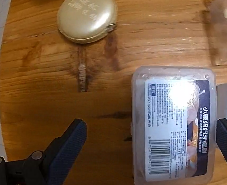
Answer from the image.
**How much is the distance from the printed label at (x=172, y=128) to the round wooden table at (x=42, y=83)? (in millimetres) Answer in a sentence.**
Taking depth into account, the printed label at (x=172, y=128) and the round wooden table at (x=42, y=83) are 110 mm apart.

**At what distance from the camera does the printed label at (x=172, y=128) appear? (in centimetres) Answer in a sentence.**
The camera is separated from the printed label at (x=172, y=128) by 8.9 cm.

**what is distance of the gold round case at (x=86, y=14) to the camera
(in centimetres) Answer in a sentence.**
In this image, the depth of the gold round case at (x=86, y=14) is roughly 11.7 cm.

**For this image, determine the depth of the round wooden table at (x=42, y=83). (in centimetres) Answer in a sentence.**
Relative to the camera, the round wooden table at (x=42, y=83) sits at a depth of 13.4 cm.

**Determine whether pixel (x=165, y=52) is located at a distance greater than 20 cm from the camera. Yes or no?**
no

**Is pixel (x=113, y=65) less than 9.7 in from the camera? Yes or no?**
yes

